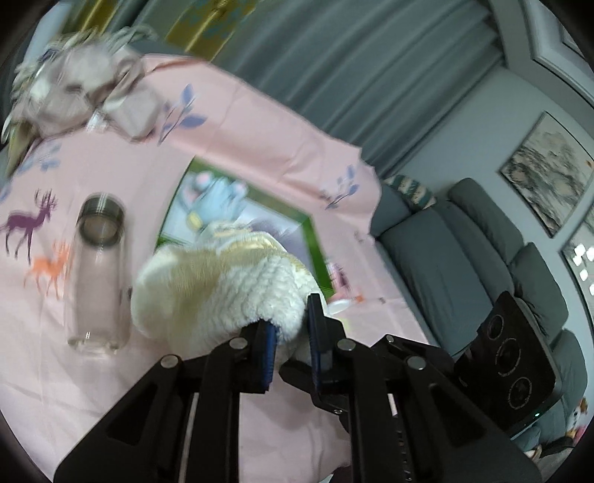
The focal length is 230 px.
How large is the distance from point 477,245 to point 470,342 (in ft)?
1.63

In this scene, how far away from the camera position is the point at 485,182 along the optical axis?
108.7 cm

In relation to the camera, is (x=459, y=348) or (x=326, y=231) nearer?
(x=326, y=231)

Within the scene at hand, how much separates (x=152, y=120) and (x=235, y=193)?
271 mm

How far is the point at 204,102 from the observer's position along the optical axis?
1.468 feet

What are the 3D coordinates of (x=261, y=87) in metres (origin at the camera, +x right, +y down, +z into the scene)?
(-0.163, -0.702, 0.845)

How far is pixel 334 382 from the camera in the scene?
6.4 cm

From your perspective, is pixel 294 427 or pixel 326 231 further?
pixel 326 231

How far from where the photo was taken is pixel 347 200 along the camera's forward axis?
82.4cm

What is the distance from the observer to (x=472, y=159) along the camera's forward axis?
3.767 ft

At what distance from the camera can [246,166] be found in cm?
61.5

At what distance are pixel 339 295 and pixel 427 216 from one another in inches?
36.06

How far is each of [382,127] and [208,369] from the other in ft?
5.00

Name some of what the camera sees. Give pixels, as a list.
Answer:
- pink tablecloth (111, 372)
- clear glass jar (98, 275)

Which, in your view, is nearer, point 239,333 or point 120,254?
point 239,333

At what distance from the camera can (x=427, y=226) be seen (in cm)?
100.9

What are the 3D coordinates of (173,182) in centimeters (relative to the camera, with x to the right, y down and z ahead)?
(-23.3, -11.4, 37.0)

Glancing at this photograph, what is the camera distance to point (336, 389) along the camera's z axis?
65 millimetres
